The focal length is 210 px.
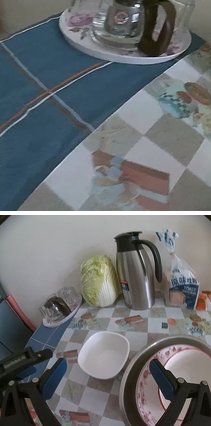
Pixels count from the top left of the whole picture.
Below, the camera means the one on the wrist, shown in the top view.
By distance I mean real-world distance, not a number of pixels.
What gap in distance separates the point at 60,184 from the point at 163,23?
26.7cm

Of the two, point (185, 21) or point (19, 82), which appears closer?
point (19, 82)

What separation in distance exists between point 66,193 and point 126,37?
264 mm

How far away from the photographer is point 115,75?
0.326m

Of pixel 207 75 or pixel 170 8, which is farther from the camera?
pixel 207 75

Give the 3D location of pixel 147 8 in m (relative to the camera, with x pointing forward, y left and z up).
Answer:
(0.309, -0.055, 0.158)

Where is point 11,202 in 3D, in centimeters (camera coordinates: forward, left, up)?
(19.5, 10.8, -9.2)

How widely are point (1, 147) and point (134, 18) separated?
26.9 centimetres

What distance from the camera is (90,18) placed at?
0.413 meters

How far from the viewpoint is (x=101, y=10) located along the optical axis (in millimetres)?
344

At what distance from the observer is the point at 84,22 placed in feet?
1.368

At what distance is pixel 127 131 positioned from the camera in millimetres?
261

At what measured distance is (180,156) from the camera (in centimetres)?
24.4

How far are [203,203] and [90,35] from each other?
1.110ft

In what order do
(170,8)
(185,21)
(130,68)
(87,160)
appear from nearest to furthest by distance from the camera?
(87,160)
(170,8)
(130,68)
(185,21)

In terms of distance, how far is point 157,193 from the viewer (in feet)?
0.692

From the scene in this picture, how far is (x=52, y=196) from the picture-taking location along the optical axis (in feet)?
0.665

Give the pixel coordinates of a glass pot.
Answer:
(128, 28)
